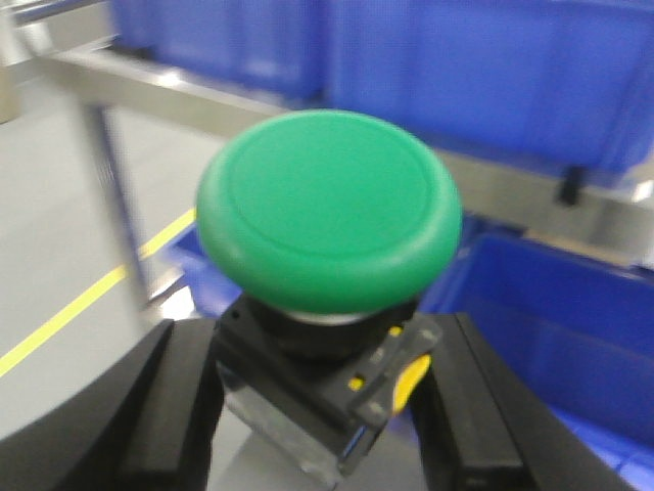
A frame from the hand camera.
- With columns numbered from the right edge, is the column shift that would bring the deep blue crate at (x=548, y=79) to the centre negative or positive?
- Positive.
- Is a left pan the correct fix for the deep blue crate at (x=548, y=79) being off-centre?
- No.
